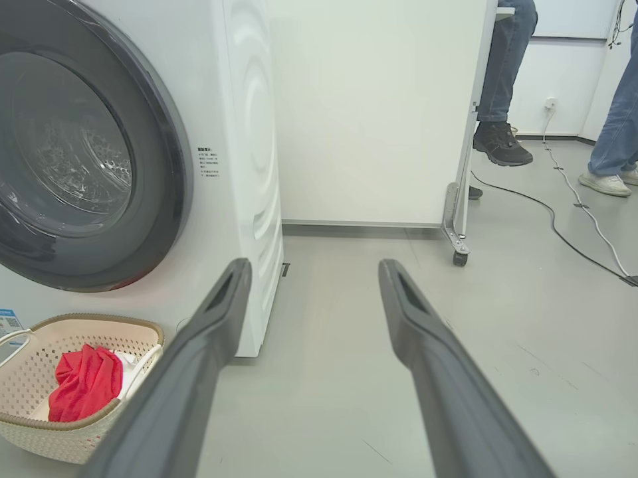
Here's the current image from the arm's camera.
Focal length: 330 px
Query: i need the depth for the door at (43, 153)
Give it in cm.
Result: approximately 50.8 cm
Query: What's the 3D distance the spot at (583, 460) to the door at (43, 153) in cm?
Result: approximately 100.3 cm
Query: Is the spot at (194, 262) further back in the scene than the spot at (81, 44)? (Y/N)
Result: Y
